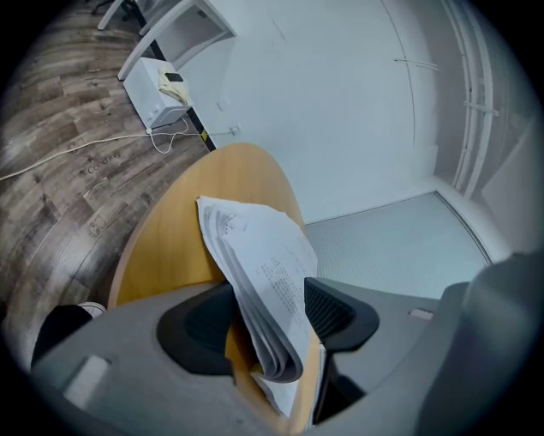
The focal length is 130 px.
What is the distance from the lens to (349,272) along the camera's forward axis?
88.1 cm

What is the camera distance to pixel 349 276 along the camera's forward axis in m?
0.862

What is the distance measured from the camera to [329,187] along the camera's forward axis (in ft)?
4.419

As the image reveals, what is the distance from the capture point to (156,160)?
67.7cm

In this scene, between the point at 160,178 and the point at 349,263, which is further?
the point at 349,263

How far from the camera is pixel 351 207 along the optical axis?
1400 millimetres

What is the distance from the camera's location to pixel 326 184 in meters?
1.328

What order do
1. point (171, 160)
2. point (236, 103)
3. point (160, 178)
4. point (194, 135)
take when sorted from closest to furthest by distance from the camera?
point (160, 178)
point (171, 160)
point (236, 103)
point (194, 135)

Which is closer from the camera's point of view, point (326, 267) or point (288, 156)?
point (326, 267)

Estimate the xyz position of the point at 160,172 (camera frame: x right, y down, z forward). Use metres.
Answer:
(-0.770, -0.313, 0.704)

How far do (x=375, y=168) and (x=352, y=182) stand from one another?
0.298m

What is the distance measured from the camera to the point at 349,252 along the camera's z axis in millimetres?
994

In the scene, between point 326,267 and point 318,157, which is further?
point 318,157

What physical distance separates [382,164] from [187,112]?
2084 millimetres

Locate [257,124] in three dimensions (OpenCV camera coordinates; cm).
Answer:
(-13.1, -85.2, 103.2)

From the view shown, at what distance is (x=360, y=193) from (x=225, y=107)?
167.0 centimetres

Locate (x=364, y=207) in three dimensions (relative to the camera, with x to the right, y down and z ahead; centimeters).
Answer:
(101.9, -11.8, 125.3)

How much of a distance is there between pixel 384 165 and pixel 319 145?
2.515 feet

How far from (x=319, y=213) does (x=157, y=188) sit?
5.176 ft

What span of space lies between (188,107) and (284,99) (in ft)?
2.653

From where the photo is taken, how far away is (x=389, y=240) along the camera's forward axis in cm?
89.6

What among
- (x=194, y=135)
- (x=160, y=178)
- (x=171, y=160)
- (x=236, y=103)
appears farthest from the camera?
(x=194, y=135)

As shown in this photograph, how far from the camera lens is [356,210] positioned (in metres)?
1.287
